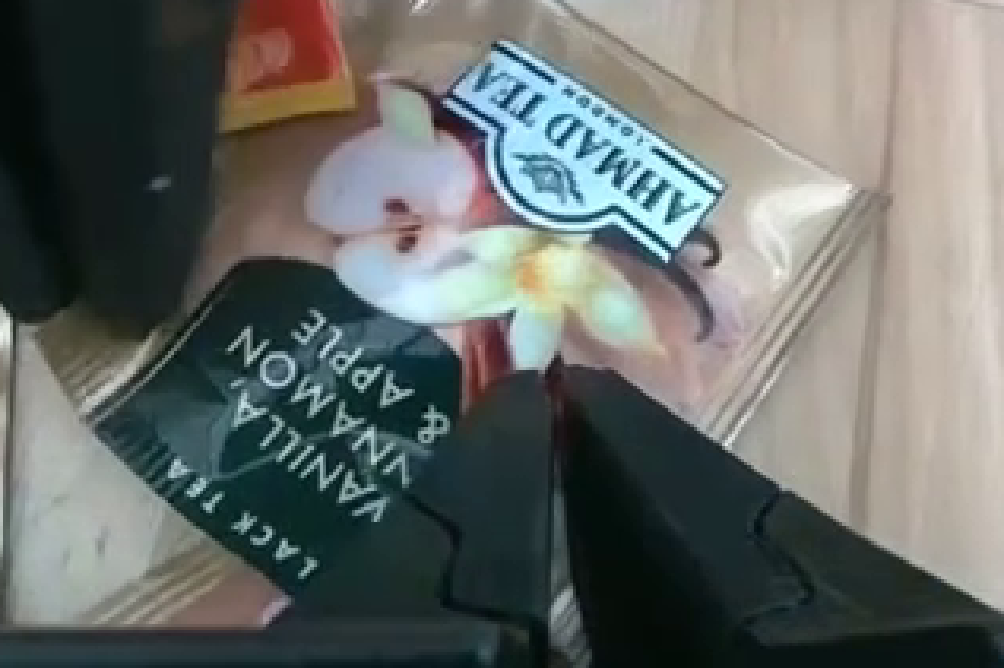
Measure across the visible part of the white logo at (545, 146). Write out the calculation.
True size ≈ 3.8 cm
Endpoints: (455, 88), (686, 238)
Size in pixels = sqrt((686 - 455)^2 + (238 - 88)^2) = 275 px
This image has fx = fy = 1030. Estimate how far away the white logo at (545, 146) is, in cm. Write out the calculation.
Depth = focal length * true size / size in pixels = 1030 * 3.8 / 275 = 14.2 cm
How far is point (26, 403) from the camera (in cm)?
13.1
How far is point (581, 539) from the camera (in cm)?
9.6
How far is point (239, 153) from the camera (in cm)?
14.1
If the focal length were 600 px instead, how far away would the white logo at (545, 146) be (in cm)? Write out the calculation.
Depth = focal length * true size / size in pixels = 600 * 3.8 / 275 = 8.3 cm
